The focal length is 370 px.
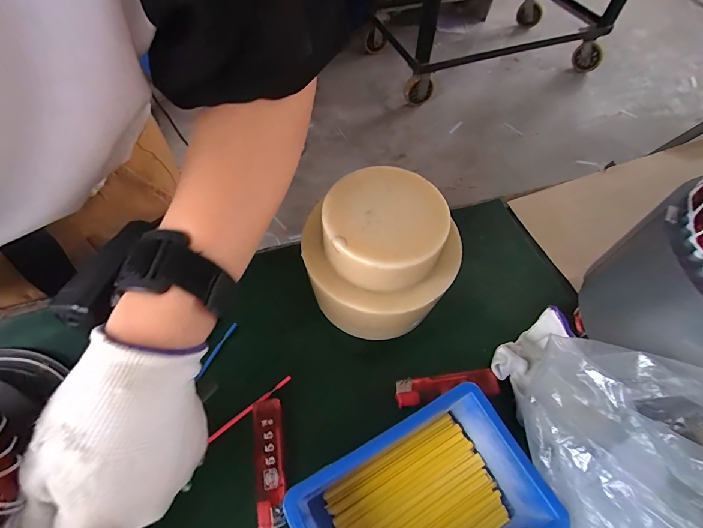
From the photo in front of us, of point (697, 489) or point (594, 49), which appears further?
point (594, 49)

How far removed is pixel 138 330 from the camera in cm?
17.2

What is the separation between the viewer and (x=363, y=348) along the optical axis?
35.2 cm

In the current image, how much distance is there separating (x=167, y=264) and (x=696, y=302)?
30.4cm

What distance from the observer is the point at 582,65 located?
186.8 cm

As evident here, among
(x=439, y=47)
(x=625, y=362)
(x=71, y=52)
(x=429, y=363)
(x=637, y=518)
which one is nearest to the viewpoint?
(x=71, y=52)

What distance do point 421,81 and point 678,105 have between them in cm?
133.7

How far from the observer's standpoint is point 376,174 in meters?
0.256

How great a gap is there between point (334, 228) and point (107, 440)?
0.155 meters

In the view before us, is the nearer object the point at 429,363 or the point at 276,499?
the point at 276,499

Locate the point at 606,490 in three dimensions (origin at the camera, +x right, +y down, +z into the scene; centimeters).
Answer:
(12.8, 11.4, 18.5)

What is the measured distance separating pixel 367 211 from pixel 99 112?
154 millimetres

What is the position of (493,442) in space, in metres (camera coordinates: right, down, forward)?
(0.097, 0.121, 0.249)

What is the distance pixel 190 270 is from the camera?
186 millimetres

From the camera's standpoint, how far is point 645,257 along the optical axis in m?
0.265

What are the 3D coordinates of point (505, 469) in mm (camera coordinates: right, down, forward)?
(104, 140, 249)

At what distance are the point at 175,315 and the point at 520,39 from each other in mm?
2810

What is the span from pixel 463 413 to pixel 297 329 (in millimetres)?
159

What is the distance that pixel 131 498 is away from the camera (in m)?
0.171

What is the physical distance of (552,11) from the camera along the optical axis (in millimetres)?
2024

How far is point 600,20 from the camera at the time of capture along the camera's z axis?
1.752 meters

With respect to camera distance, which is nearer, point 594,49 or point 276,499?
point 276,499

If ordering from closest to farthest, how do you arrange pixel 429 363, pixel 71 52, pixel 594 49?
1. pixel 71 52
2. pixel 429 363
3. pixel 594 49
